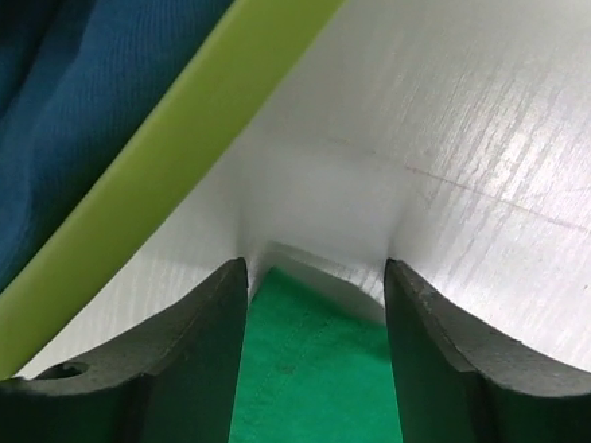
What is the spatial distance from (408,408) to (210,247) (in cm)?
7.3

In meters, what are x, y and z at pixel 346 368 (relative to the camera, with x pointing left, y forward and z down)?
(-0.015, 0.163, 0.045)

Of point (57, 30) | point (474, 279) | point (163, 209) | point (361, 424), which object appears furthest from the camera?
point (361, 424)

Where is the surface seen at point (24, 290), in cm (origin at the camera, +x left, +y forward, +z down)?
(3.4, 6.7, 0.9)

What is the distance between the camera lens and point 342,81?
0.430 ft

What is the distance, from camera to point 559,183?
0.448 feet

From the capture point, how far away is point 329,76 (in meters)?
0.131

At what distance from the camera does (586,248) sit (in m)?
0.143

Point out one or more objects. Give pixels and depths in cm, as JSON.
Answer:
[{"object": "table", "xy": [532, 121], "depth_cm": 13.1}, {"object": "basket", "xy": [221, 81], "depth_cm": 5.5}]

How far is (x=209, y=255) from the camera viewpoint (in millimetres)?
154

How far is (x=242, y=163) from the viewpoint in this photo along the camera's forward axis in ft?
0.466

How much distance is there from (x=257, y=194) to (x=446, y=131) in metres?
0.053

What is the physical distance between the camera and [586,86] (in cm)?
12.6

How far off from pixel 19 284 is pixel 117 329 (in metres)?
0.103

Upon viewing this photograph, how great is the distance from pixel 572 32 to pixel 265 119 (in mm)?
78

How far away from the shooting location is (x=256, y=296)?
0.156 metres

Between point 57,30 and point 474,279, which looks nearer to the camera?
point 57,30

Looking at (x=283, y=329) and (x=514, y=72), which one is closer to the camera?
(x=514, y=72)
